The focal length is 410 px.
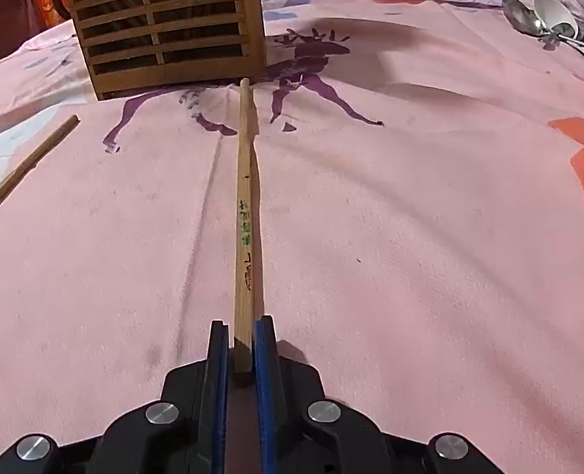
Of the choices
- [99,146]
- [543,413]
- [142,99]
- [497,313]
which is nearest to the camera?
[543,413]

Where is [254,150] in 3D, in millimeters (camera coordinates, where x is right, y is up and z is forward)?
(-19, 45, 211)

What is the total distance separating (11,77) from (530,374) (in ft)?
2.070

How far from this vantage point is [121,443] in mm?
66

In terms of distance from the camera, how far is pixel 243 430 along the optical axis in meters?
0.103

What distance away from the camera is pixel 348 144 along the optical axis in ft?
0.681

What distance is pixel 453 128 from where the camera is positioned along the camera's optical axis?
0.212m

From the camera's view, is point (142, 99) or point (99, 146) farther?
point (142, 99)

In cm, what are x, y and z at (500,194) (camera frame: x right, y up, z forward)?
(9.4, 1.8, 16.8)

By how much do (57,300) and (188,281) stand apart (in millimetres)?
56

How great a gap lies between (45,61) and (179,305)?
514 millimetres

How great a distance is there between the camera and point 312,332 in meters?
0.127

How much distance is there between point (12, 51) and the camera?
4.995 ft

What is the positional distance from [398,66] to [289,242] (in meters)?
0.200

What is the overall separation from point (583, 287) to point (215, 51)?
277 mm

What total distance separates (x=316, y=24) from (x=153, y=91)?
20.1 centimetres

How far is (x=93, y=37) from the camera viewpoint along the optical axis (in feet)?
0.898

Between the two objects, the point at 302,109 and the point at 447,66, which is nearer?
the point at 302,109

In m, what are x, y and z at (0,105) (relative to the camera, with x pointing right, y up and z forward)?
(-0.313, 0.145, 0.349)

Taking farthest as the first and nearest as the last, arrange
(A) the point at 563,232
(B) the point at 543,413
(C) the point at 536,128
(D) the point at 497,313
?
(C) the point at 536,128 > (A) the point at 563,232 > (D) the point at 497,313 > (B) the point at 543,413

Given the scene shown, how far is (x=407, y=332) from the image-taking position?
0.123 meters

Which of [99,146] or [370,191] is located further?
[99,146]

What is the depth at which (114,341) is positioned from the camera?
0.418 feet
